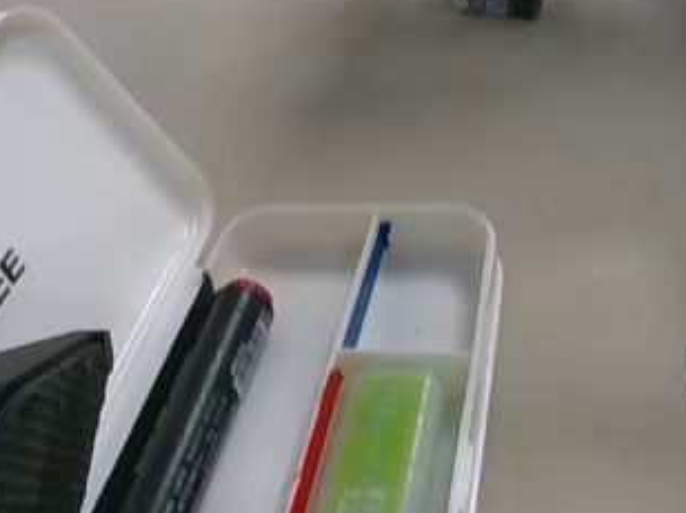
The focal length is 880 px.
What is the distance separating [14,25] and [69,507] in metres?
0.187

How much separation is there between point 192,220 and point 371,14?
0.175 metres

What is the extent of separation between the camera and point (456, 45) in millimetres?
380

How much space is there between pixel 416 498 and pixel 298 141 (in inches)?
6.95

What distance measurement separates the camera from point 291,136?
0.345 meters

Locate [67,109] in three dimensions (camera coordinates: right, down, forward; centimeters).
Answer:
(-7.8, -4.1, 25.1)

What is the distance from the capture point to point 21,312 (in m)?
0.216

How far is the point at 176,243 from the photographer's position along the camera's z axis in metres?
0.276

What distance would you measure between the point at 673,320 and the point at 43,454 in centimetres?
19.8

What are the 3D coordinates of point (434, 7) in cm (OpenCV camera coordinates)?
(4.1, -11.4, 40.9)

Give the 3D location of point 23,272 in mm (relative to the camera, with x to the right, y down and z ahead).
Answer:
(-81, 4, 221)

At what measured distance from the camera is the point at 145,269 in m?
0.261

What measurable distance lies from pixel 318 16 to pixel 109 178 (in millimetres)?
194

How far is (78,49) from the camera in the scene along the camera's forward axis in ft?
0.851

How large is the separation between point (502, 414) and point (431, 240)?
0.073m

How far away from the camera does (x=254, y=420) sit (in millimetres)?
241

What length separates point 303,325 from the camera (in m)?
0.265

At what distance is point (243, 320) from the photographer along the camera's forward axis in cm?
25.0
